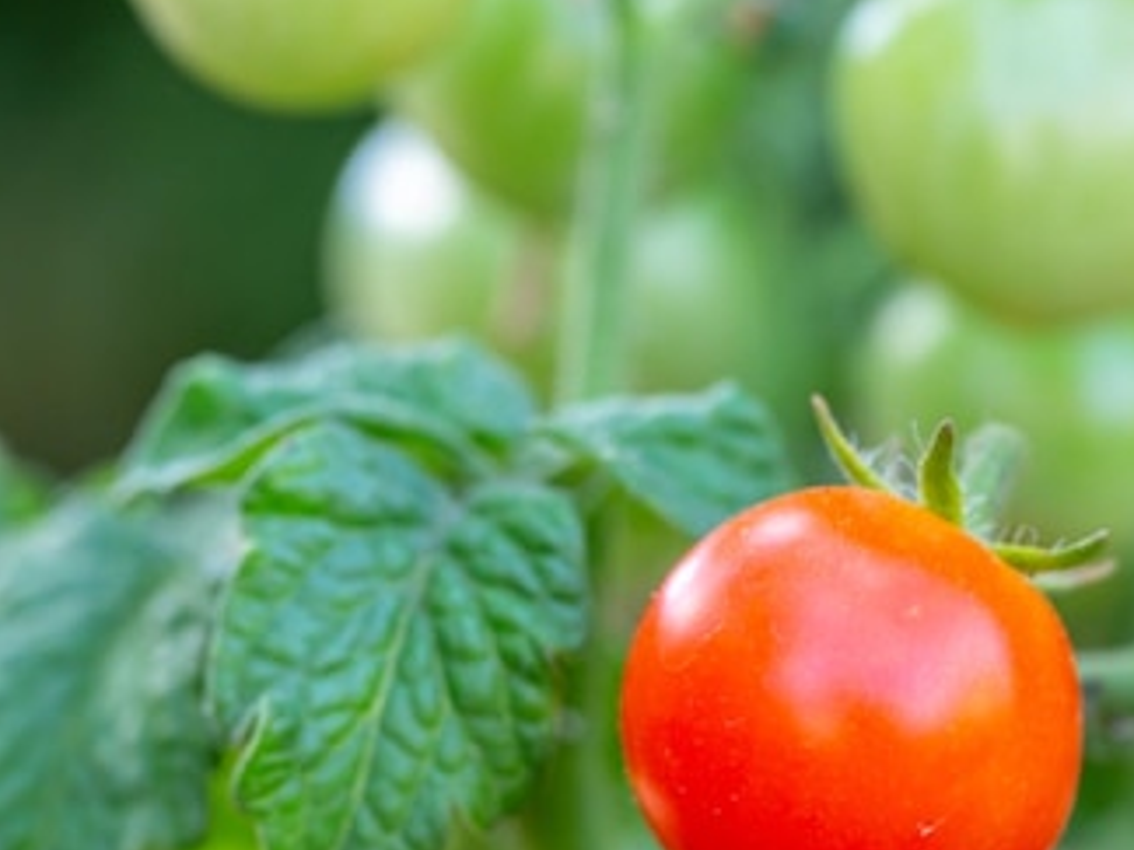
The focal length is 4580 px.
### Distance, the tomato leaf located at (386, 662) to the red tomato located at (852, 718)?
41mm

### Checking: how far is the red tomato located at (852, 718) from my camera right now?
285mm

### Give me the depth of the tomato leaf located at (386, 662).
312mm

